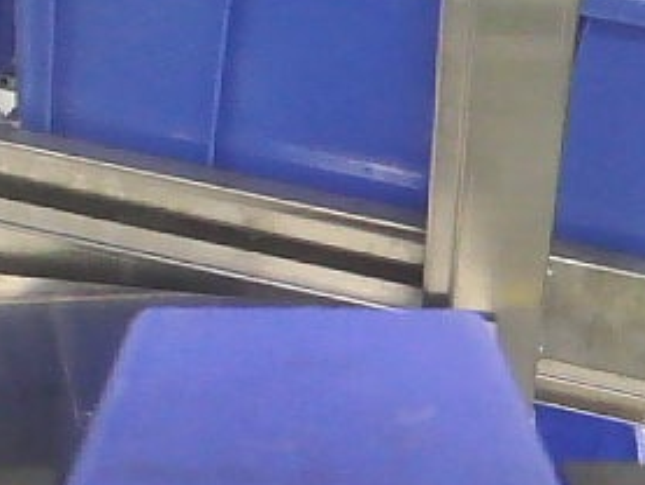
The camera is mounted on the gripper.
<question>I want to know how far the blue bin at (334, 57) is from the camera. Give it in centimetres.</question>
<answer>64.1</answer>
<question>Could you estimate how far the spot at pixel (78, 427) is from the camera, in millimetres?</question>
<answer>528</answer>
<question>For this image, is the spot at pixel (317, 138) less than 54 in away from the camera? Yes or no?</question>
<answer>yes</answer>
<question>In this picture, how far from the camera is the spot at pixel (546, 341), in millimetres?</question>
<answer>667</answer>
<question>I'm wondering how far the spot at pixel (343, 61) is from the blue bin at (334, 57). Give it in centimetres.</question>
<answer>0.6</answer>
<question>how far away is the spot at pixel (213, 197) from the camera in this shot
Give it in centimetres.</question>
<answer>66.2</answer>
